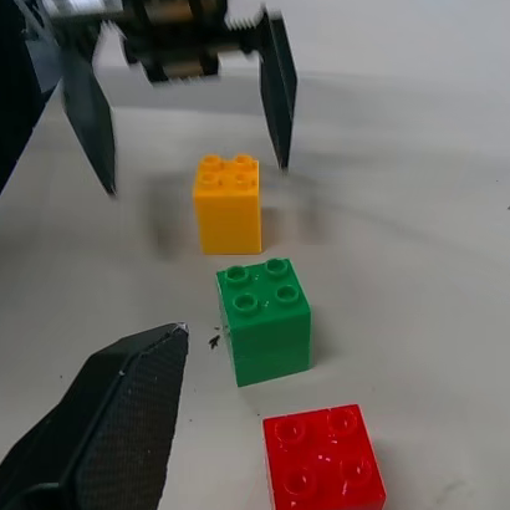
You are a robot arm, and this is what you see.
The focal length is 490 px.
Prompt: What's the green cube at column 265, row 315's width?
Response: 3.1 cm

